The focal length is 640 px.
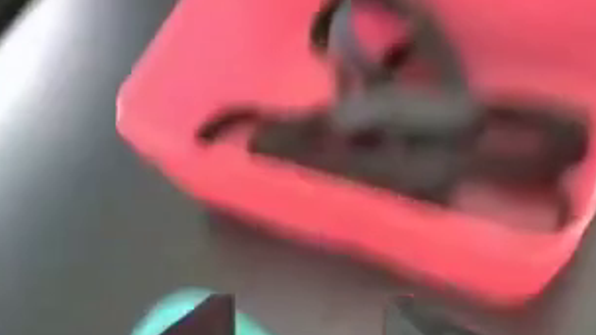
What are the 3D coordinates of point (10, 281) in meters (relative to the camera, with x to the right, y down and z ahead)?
(-0.150, 0.059, 0.315)

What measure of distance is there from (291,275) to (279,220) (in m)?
0.025

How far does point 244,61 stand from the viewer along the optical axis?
337 mm

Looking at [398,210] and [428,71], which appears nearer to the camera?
[398,210]

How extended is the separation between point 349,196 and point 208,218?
11.1 centimetres

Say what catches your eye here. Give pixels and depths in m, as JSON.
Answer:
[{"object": "red basket", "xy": [402, 89], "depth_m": 0.279}]

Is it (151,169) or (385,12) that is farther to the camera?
(151,169)

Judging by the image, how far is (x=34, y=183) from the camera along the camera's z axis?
1.141ft

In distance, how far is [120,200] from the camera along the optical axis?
328 mm

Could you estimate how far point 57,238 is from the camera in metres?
0.323

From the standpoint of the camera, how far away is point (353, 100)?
281 millimetres

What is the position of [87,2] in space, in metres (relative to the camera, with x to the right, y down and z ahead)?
(-0.142, -0.111, 0.423)

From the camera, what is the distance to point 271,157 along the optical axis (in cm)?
29.3

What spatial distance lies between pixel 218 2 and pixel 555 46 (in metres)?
0.155

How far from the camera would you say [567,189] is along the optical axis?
0.871ft

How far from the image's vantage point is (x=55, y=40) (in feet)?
1.346

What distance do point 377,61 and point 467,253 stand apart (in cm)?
11.1

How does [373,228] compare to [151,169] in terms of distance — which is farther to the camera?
[151,169]
